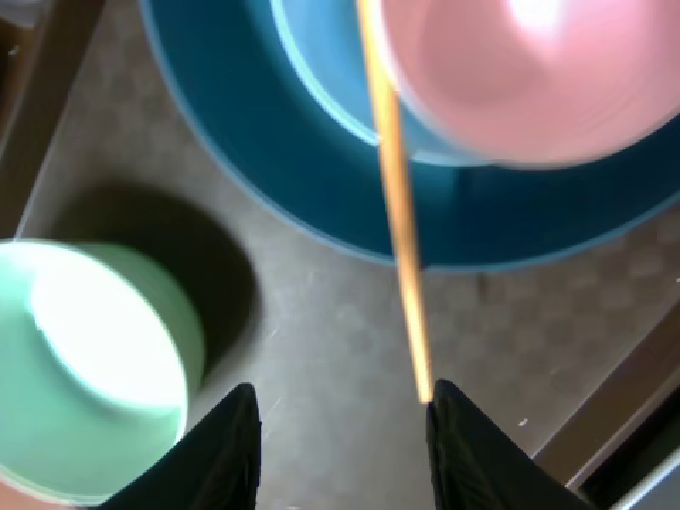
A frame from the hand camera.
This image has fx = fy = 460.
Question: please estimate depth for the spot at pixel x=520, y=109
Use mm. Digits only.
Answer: 102

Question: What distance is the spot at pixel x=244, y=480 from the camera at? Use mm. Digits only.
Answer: 88

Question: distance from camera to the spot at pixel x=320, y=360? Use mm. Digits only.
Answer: 220

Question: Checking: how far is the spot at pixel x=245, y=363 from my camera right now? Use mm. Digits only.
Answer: 226

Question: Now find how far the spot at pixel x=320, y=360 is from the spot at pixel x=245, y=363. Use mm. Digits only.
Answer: 38

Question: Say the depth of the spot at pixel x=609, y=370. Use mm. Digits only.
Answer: 203

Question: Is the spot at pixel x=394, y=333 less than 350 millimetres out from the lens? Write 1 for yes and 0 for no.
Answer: 1

